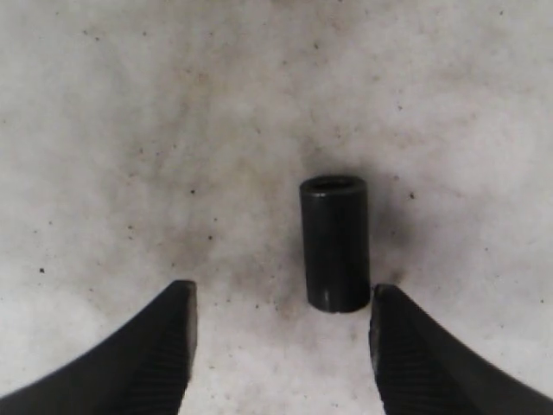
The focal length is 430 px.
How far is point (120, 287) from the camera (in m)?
0.133
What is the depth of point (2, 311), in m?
0.137
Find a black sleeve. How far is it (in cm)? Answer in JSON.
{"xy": [336, 243], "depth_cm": 11.1}
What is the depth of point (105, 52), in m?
0.112
